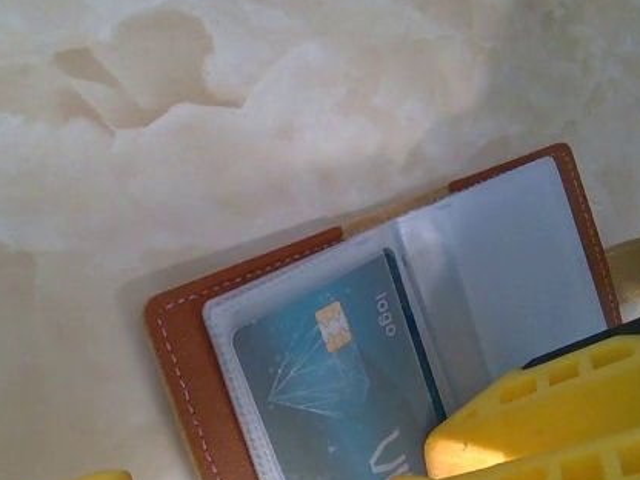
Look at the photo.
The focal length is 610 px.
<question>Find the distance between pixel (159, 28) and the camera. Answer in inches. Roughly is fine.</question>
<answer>The camera is 6 in from pixel (159, 28).</answer>
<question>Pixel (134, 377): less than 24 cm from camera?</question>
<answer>yes</answer>
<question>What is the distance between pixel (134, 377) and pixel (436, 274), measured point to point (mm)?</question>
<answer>approx 88 mm</answer>
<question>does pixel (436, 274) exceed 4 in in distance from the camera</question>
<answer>yes</answer>
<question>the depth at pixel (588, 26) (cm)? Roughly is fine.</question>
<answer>Depth: 24 cm.</answer>
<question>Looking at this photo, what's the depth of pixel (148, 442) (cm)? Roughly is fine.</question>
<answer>I'd say 13 cm.</answer>
